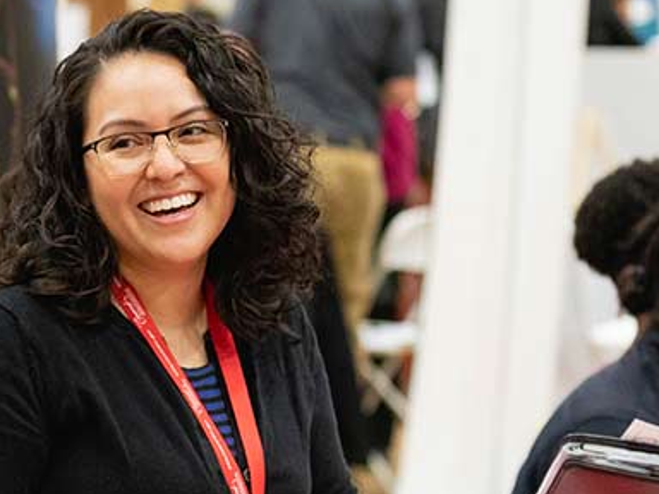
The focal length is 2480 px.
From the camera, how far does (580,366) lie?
7191 mm

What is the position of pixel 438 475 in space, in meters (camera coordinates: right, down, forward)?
(0.29, 0.62, 6.75)

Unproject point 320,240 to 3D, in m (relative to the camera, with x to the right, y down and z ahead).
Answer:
(-0.01, -0.01, 2.58)

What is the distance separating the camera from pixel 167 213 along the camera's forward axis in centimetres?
239

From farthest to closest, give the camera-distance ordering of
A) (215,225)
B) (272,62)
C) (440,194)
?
1. (272,62)
2. (440,194)
3. (215,225)

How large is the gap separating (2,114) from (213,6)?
905 cm

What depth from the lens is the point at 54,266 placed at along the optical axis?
2353 millimetres

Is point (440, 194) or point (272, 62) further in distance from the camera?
point (272, 62)

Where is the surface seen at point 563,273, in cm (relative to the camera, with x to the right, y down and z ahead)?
(65, 7, 688)

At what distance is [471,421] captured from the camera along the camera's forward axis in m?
6.74

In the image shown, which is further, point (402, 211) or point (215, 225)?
point (402, 211)

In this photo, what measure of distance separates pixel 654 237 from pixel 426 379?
3298 millimetres

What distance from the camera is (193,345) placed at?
7.98ft

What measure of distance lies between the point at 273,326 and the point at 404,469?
14.3ft

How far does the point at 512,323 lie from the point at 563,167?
0.44 m

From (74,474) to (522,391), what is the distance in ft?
14.8

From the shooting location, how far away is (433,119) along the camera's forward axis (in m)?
8.82

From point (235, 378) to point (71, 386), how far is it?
0.62 feet

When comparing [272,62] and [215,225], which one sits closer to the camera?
[215,225]

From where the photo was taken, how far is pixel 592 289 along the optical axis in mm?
7137

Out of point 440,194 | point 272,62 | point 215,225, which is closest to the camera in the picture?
point 215,225

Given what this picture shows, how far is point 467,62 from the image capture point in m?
6.52

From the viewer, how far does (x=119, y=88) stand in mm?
2415
